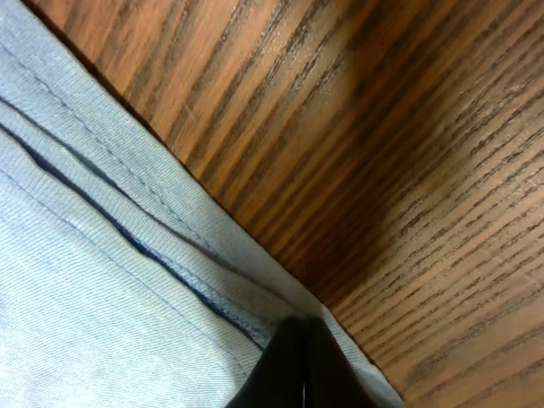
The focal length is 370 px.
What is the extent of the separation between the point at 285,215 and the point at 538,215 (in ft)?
0.167

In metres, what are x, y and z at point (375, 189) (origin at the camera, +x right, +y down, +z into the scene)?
(0.021, -0.003, 0.072)

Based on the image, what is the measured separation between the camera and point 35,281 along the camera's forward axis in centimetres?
11.3

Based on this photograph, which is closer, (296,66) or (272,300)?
(296,66)

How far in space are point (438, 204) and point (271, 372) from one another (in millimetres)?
45

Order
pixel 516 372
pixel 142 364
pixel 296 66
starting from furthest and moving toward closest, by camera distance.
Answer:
pixel 142 364, pixel 516 372, pixel 296 66

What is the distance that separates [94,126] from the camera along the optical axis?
3.11 inches

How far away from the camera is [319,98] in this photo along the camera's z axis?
66 millimetres

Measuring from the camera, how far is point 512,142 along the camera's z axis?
0.201 feet

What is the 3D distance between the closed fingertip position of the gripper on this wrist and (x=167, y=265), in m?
0.039

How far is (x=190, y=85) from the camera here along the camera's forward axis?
7.0 centimetres

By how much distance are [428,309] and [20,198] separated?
10.3cm

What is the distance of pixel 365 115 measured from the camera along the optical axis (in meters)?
0.065

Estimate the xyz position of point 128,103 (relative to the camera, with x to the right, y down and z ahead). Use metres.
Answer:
(-0.028, -0.020, 0.075)

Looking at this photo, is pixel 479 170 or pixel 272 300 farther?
pixel 272 300

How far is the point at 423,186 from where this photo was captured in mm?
70

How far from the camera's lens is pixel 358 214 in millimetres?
76

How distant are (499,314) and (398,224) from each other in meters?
0.034

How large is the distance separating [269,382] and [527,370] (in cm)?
7.2

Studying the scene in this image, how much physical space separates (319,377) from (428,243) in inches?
1.41

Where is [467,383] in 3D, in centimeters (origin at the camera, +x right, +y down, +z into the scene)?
(5.3, 4.8, 9.4)

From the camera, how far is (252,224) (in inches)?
3.27

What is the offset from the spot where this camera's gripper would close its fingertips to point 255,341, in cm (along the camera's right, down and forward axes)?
(-1.2, 0.4, 0.8)

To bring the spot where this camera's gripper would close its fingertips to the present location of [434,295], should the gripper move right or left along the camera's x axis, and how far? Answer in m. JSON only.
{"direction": "right", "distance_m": 0.030}

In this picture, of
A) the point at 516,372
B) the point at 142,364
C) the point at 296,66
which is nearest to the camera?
the point at 296,66

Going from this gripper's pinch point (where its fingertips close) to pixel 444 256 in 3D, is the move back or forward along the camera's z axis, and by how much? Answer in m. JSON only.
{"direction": "back", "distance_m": 0.018}

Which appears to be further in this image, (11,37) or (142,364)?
(142,364)
